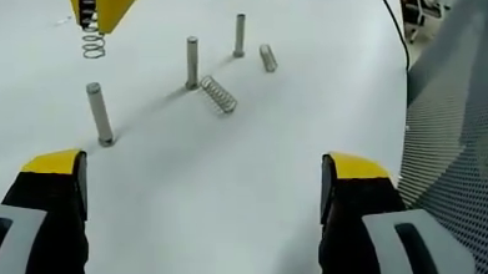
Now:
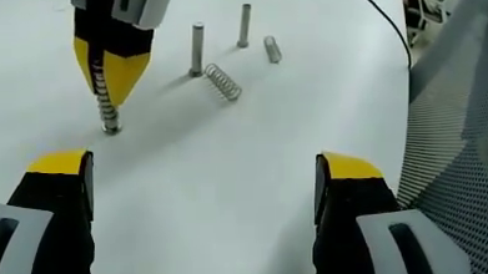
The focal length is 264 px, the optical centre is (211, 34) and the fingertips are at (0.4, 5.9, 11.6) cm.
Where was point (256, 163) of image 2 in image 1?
[254, 173]
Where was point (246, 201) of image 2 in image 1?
[245, 210]
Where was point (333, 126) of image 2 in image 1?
[332, 133]
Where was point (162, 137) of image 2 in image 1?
[160, 149]
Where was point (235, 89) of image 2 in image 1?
[231, 101]
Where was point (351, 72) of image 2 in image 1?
[350, 76]
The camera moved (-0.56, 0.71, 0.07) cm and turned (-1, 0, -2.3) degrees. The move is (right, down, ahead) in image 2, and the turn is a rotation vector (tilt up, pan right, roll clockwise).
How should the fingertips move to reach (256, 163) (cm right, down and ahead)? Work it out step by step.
Same point in image 1: (254, 173)
Lens distortion: too large to triangulate
Depth by eye: about 17.8 cm
Right of the camera: about 3.4 cm
Down from the camera: about 9.7 cm
From the fingertips = (right, down, depth) - fingertips = (3.4, 9.7, 17.8) - (0.4, 5.9, 11.6) = (3.0, 3.8, 6.2) cm
Would the fingertips close on that exact spot? no
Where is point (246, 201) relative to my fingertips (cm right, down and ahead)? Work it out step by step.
Same point in image 1: (245, 210)
Lens distortion: too large to triangulate
Depth by eye: about 14.6 cm
Right of the camera: about 2.3 cm
Down from the camera: about 10.9 cm
From the fingertips = (right, down, depth) - fingertips = (2.3, 10.9, 14.6) - (0.4, 5.9, 11.6) = (1.9, 5.0, 3.0) cm
Would the fingertips close on that exact spot? no
